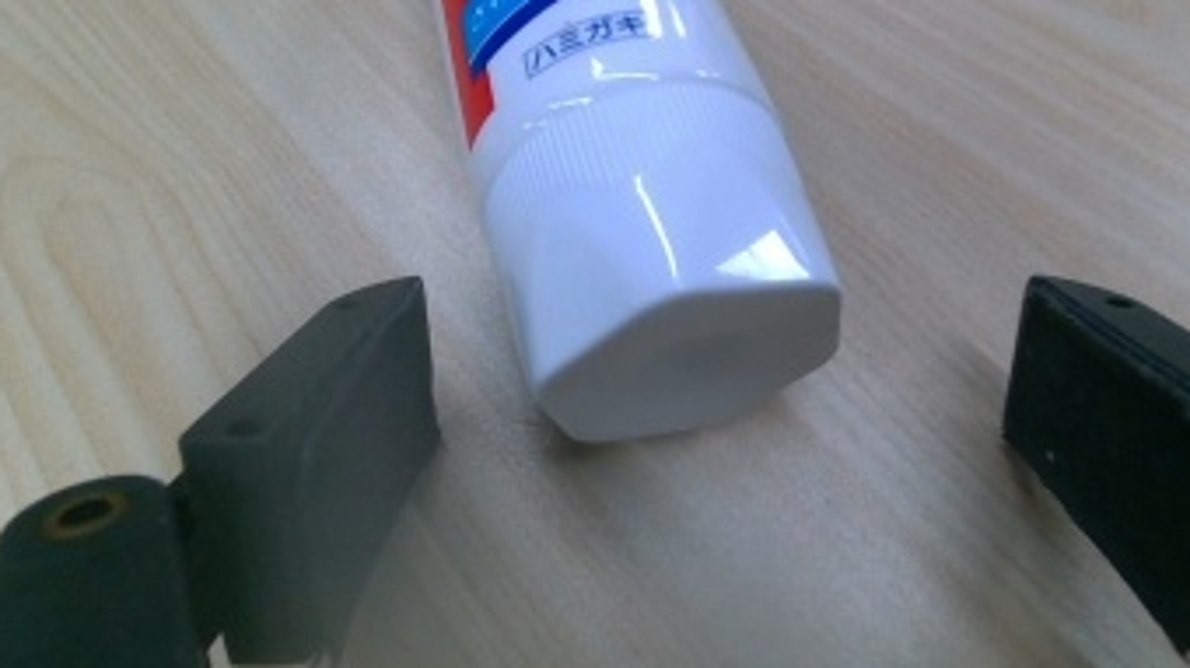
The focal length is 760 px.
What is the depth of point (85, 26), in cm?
14.2
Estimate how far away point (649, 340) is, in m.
0.07
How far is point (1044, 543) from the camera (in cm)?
9.7
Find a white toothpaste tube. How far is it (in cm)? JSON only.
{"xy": [663, 257], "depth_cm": 7.0}
